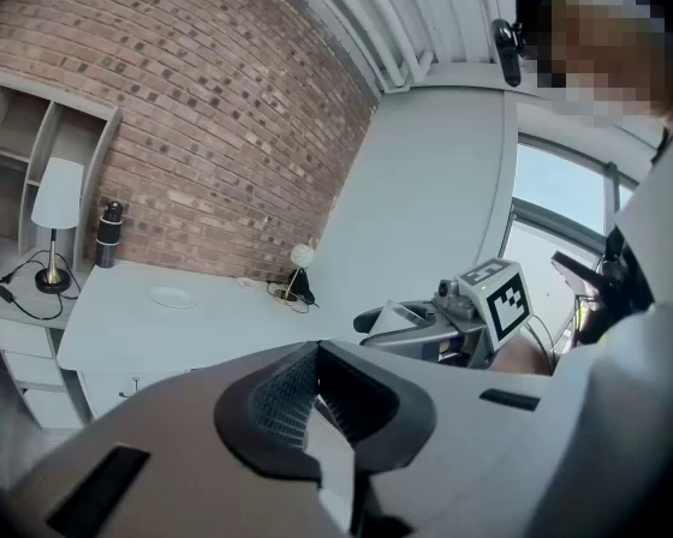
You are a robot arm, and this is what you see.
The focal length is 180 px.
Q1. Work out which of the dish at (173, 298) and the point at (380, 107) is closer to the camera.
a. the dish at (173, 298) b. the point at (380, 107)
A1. a

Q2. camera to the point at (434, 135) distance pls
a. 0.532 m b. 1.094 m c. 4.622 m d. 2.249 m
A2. b

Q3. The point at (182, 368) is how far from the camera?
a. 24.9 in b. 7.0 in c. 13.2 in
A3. c

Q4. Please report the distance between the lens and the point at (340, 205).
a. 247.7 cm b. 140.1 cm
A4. b

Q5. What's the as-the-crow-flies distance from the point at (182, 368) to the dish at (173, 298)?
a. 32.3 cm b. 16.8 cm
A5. a

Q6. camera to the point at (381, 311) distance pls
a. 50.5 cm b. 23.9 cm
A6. b

